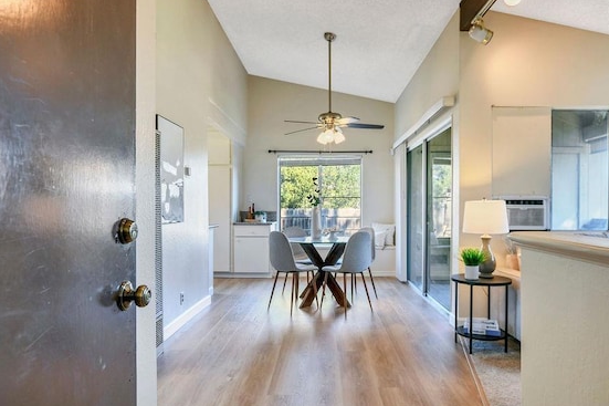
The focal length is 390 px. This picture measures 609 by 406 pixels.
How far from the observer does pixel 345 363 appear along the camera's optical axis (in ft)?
9.37

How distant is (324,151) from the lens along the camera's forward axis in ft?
22.1

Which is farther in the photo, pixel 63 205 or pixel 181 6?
pixel 181 6

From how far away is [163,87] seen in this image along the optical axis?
10.5ft

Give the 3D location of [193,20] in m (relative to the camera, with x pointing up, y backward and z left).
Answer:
(1.85, -3.95, 1.12)

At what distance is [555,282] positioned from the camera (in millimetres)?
1334

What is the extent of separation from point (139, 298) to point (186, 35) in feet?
11.1

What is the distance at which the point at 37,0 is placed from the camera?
68 cm

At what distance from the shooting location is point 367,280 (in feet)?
20.0

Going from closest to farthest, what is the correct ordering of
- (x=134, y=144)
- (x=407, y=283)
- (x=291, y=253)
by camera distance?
(x=134, y=144) < (x=291, y=253) < (x=407, y=283)

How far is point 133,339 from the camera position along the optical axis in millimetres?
1053

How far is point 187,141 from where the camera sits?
12.6 ft

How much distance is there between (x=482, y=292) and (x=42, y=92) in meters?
3.69

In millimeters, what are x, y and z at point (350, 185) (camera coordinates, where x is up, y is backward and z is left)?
(313, -6805, -821)

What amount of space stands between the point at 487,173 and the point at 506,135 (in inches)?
15.6

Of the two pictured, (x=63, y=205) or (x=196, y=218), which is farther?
(x=196, y=218)

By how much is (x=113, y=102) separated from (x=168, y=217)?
2.57 meters

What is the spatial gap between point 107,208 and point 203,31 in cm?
393

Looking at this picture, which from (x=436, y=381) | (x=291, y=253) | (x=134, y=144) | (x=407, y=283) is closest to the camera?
(x=134, y=144)

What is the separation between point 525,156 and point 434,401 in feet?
7.91

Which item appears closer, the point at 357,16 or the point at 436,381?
the point at 436,381

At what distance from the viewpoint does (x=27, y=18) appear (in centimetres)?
65

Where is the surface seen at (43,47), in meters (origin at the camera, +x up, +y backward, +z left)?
(0.27, -0.69, 0.45)
